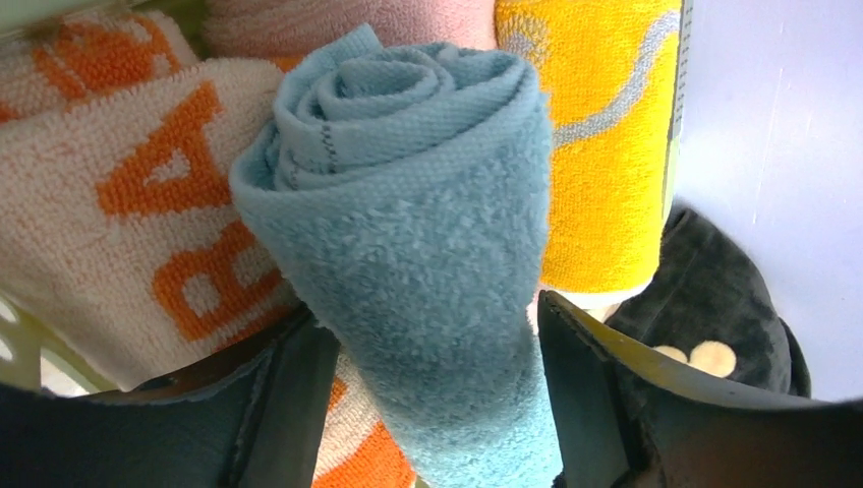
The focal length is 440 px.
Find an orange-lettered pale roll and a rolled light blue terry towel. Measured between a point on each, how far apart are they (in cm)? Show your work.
Orange-lettered pale roll: pixel (132, 234), depth ≈ 8.6 cm
Rolled light blue terry towel: pixel (407, 203), depth ≈ 8.1 cm
Gap across the image ≈ 5.5 cm
Depth gap = 8.6 - 8.1 = 0.5 cm
Total distance = √(gap across the image² + depth gap²) = √(5.5² + 0.5²) = 5.5 cm
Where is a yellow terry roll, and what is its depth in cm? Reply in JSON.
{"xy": [601, 153], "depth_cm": 15.8}
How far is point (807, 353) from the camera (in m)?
0.590
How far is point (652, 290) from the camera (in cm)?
51.9
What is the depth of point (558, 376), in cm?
12.4
